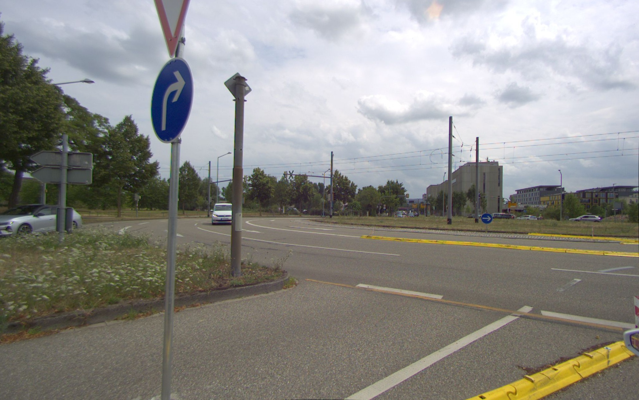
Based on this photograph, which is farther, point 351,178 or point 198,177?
point 351,178

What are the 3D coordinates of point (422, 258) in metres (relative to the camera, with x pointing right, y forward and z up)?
(2.65, 8.66, -1.42)

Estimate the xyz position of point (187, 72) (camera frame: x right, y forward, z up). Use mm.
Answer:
(-870, 2126, 811)

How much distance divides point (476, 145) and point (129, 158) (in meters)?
36.6

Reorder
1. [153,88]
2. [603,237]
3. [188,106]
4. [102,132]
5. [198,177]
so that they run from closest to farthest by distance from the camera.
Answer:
[188,106] < [153,88] < [603,237] < [102,132] < [198,177]

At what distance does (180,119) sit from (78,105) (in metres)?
44.2

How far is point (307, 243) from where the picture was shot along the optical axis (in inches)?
453

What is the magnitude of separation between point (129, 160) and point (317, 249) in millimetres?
32237

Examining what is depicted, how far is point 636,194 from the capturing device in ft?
130

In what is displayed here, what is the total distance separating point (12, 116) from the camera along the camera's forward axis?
16.4 m

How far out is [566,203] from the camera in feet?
236

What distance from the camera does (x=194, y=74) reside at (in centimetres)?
208

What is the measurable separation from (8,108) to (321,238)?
17.4m

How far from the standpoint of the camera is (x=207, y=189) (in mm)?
52377

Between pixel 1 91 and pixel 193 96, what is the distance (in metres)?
20.7

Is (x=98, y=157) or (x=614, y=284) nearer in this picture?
(x=614, y=284)

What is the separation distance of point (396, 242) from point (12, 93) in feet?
65.4

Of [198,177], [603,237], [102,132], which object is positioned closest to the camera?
[603,237]

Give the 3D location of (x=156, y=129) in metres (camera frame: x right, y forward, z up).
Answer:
(-1.21, 2.40, 0.51)

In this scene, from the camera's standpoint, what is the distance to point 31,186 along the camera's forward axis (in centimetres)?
7135

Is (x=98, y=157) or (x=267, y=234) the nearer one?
(x=267, y=234)

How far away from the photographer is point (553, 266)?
780cm

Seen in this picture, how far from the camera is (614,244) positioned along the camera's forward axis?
1241 centimetres
